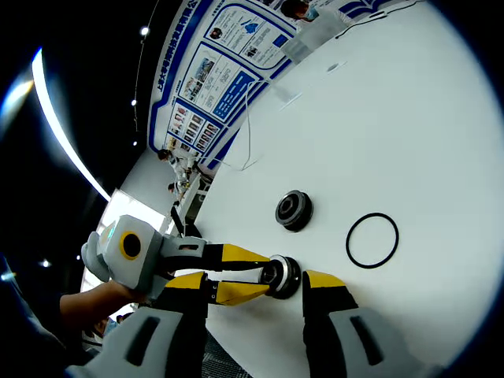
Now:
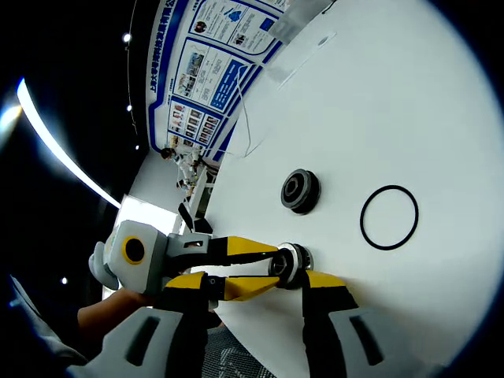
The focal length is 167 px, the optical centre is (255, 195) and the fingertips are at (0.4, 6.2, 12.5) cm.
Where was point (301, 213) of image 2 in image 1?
[293, 230]
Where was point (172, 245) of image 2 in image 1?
[166, 245]
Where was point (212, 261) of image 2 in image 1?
[205, 266]
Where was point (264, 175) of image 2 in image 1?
[259, 190]
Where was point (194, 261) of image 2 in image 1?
[187, 264]
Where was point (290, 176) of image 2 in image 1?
[286, 195]
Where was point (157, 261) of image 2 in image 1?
[150, 259]
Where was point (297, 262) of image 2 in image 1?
[286, 273]
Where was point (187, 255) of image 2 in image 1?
[181, 257]
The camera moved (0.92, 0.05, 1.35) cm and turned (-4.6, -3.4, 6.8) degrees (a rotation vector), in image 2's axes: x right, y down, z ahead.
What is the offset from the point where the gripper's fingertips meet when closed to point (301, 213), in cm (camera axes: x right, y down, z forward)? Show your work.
In image 1: (293, 230)
Lens distortion: small
Without the rotation = (293, 230) rotated by (4.6, 3.4, -6.8) degrees = (306, 211)
Shift in x = 306 - 301 = 5 px, too small to triangulate
Estimated depth ≈ 16.1 cm
Right of the camera ≈ 4.6 cm
Down from the camera ≈ 1.8 cm
Offset = (right, down, depth) - fingertips = (4.6, 1.8, 16.1) - (0.4, 6.2, 12.5) = (4.2, -4.4, 3.6) cm
If I closed now, would that point be between the fingertips? no
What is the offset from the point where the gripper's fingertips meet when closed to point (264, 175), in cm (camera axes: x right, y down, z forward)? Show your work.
In image 1: (259, 190)
Lens distortion: small
Without the rotation = (259, 190) rotated by (4.6, 3.4, -6.8) degrees = (268, 175)
Shift in x = 268 - 264 = 4 px, too small to triangulate
Estimated depth ≈ 28.7 cm
Right of the camera = (x - centre x) * depth / focal length = (264 - 255) * 28.7 / 167 = 1.5 cm
Down from the camera = (y - centre y) * depth / focal length = (175 - 195) * 28.7 / 167 = -3.4 cm
Offset = (right, down, depth) - fingertips = (1.5, -3.4, 28.7) - (0.4, 6.2, 12.5) = (1.1, -9.6, 16.2) cm
If I closed now, would that point be between the fingertips? no
